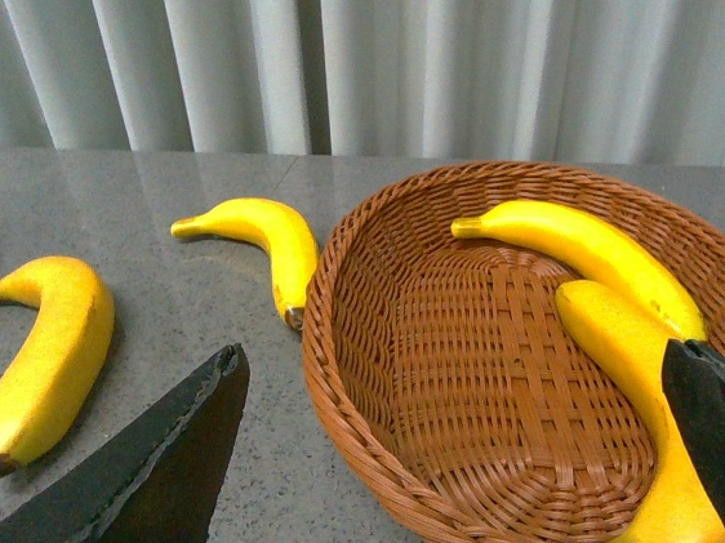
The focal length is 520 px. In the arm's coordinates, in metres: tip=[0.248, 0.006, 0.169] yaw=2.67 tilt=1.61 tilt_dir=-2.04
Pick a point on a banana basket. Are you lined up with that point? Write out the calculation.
Banana basket: pixel (484, 430)
Where the gripper would land, going straight down: below the image
Error right in the image ≈ 0.033 m
Error up in the image ≈ 0.112 m
Image right, in the arm's axes = (cos(yaw), sin(yaw)) = (cos(2.67), sin(2.67)) = (-0.891, 0.454)
Image up, in the arm's axes = (-sin(yaw), cos(yaw)) = (-0.454, -0.891)
Move = error right · image right + error up · image up = 0.033 · (-0.891, 0.454) + 0.112 · (-0.454, -0.891) = (-0.080, -0.085) m
Target = tip + move = (0.248, 0.006) + (-0.080, -0.085) = (0.168, -0.079) m
Distance to move = √((-0.080)² + (-0.085)²) = 0.117 m
Lined up (within 0.02 m)? 0.117 ≥ 0.02, so no
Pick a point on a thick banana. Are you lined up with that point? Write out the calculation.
Thick banana: pixel (565, 232)
Where the gripper would land, going straight down: below the image
Error right in the image ≈ 0.112 m
Error up in the image ≈ 0.259 m
Image right, in the arm's axes = (cos(yaw), sin(yaw)) = (cos(2.67), sin(2.67)) = (-0.891, 0.454)
Image up, in the arm's axes = (-sin(yaw), cos(yaw)) = (-0.454, -0.891)
Move = error right · image right + error up · image up = 0.112 · (-0.891, 0.454) + 0.259 · (-0.454, -0.891) = (-0.217, -0.180) m
Target = tip + move = (0.248, 0.006) + (-0.217, -0.180) = (0.031, -0.174) m
Distance to move = √((-0.217)² + (-0.180)²) = 0.282 m
Lined up (within 0.02 m)? 0.282 ≥ 0.02, so no
